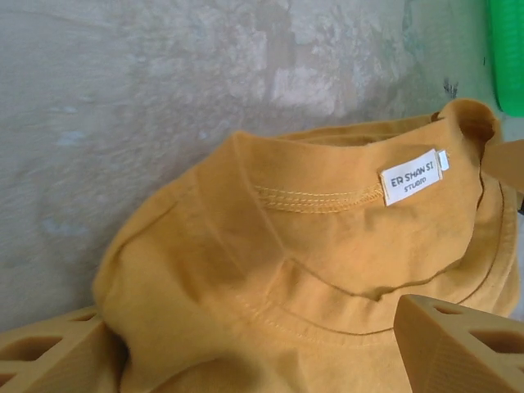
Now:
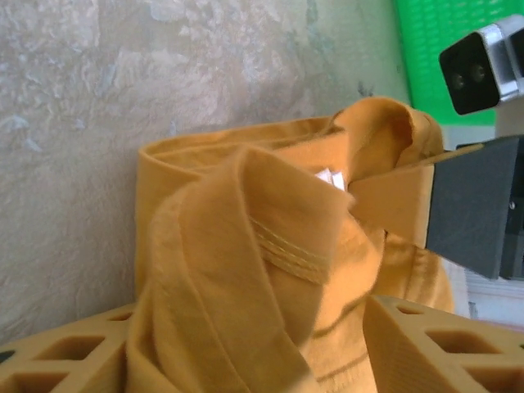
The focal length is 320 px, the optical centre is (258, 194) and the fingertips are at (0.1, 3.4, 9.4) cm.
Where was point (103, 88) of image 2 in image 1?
[268, 98]
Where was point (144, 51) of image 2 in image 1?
[291, 69]
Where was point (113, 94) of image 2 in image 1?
[273, 102]
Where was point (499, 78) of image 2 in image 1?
out of view
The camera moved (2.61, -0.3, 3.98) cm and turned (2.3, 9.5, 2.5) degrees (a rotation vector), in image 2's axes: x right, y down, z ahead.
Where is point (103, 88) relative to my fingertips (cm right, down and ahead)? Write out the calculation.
In image 1: (268, 98)
Lens distortion: small
With the camera's turn undone = (268, 98) rotated by (-2.3, -9.5, -2.5) degrees = (211, 112)
Disparity in x = 211 - 103 = 108 px
Pixels from centre = 211 - 258 = -47 px
Depth = (focal length * move right - pixels from centre * move ahead) / disparity = (320 * 2.61 - (-47) * 3.98) / 108 = (835.2 - (-187.06)) / 108 = 1022.26 / 108 = 9.5 cm
Right of the camera = (x - centre x) * depth / focal length = (103 - 258) * 9.5 / 320 = -4.6 cm
Down from the camera = (y - centre y) * depth / focal length = (88 - 194) * 9.5 / 320 = -3.1 cm
From the fingertips = (right, down, depth) - fingertips = (-4.6, -3.1, 9.5) - (0.1, 3.4, 9.4) = (-4.7, -6.5, 0.1) cm
If I closed now, would that point be between the fingertips? no
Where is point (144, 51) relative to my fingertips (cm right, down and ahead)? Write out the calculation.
In image 1: (291, 69)
Lens distortion: small
With the camera's turn undone = (291, 69) rotated by (-2.3, -9.5, -2.5) degrees = (233, 84)
Disparity in x = 233 - 144 = 89 px
Pixels from centre = 233 - 258 = -25 px
Depth = (focal length * move right - pixels from centre * move ahead) / disparity = (320 * 2.61 - (-25) * 3.98) / 89 = (835.2 - (-99.5)) / 89 = 934.7 / 89 = 10.5 cm
Right of the camera = (x - centre x) * depth / focal length = (144 - 258) * 10.5 / 320 = -3.7 cm
Down from the camera = (y - centre y) * depth / focal length = (51 - 194) * 10.5 / 320 = -4.7 cm
From the fingertips = (right, down, depth) - fingertips = (-3.7, -4.7, 10.5) - (0.1, 3.4, 9.4) = (-3.8, -8.1, 1.1) cm
If I closed now, would that point be between the fingertips? no
